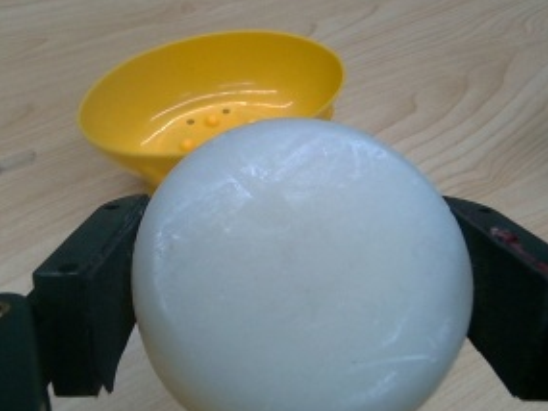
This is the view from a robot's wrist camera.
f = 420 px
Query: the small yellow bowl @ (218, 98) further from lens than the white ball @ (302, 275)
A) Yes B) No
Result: A
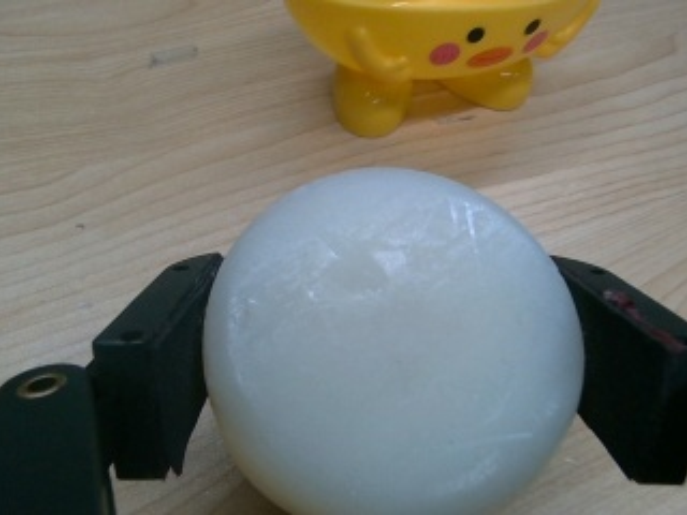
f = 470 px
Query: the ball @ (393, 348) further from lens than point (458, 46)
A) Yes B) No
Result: B
